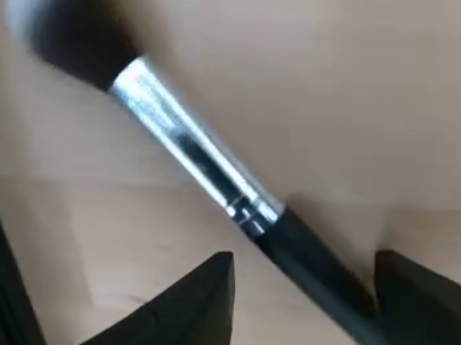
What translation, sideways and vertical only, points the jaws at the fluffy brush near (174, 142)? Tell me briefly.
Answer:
Adjust 3.3 centimetres left and 3.3 centimetres up.
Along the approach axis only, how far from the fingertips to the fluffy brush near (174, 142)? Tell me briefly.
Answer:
0.6 centimetres or so.
